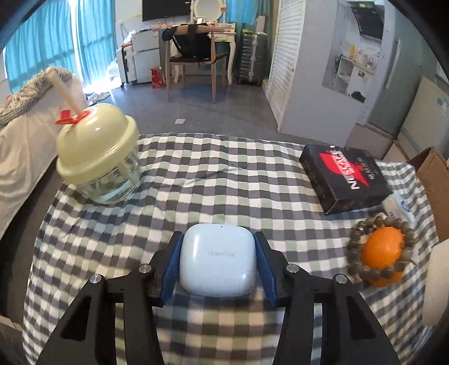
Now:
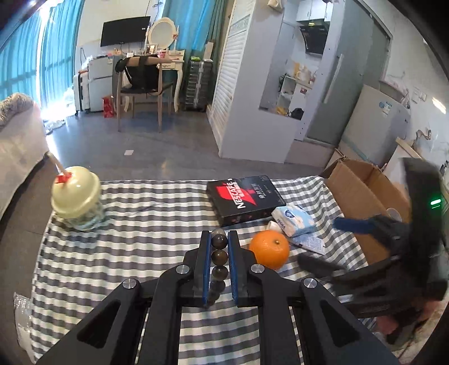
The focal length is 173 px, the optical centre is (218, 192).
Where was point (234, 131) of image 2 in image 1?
[296, 106]
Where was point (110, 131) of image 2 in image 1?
[160, 101]
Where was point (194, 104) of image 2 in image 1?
[249, 77]
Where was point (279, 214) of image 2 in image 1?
[393, 205]
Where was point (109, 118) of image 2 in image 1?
[158, 88]
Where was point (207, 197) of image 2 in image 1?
[303, 168]
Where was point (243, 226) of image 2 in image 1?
[350, 216]
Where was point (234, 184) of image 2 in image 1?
[339, 154]
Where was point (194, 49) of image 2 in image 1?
[244, 23]
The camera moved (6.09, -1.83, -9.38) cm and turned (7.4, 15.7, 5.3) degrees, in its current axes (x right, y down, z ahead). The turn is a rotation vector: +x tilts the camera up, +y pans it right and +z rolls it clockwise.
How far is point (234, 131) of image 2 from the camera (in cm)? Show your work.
In image 1: (296, 106)
Lens distortion: too large to triangulate
Depth by eye ≈ 124.4 cm
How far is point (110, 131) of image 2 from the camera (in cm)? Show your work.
In image 1: (160, 101)
Lens distortion: too large to triangulate
Depth by eye ≈ 147.3 cm
